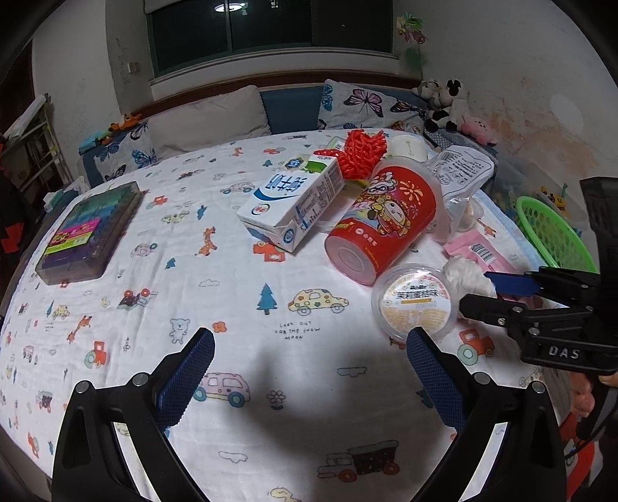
- camera range to the spot at (202, 447): 12.2 centimetres
- camera range to the spot at (290, 391): 15.6 centimetres
- camera range to the spot at (237, 426): 13.7 centimetres
- camera range to the spot at (291, 233): 22.5 centimetres
- camera range to the spot at (396, 243): 18.7 centimetres
